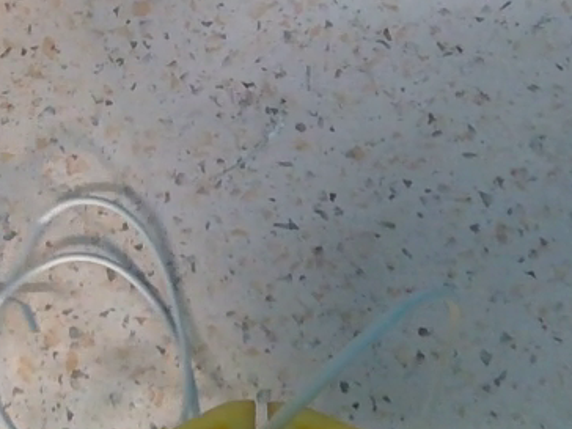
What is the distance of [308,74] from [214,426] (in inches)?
3.42

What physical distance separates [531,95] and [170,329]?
0.097 metres

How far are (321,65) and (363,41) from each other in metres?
0.011

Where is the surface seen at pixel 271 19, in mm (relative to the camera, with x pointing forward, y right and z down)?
(144, -4, -46)

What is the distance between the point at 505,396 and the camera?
13.5cm

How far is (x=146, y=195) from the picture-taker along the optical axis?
0.141 metres

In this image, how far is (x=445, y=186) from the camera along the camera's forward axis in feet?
0.457

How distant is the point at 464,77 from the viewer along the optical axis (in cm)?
14.1

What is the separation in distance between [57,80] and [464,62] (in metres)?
0.095

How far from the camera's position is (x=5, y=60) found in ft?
0.476

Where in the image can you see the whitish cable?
(101, 201)

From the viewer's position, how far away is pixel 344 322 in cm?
13.7

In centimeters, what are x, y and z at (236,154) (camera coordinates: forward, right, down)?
(14.1, -1.1, -1.4)

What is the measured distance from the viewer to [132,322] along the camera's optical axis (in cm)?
13.9

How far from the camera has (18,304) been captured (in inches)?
5.52
